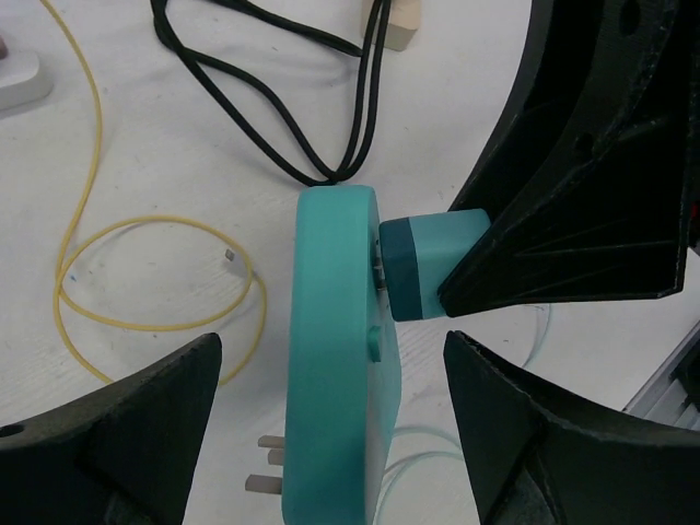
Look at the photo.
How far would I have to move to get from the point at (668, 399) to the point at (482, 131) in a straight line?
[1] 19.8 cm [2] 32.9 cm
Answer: 2
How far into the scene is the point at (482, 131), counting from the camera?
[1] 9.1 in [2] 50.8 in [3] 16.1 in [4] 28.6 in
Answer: 3
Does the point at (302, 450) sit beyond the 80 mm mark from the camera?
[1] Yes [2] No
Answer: 1
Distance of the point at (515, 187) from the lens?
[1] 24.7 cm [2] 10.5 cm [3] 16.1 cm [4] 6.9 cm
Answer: 3
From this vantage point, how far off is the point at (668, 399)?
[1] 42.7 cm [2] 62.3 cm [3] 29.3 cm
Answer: 1
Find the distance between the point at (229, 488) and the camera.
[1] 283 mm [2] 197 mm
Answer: 1
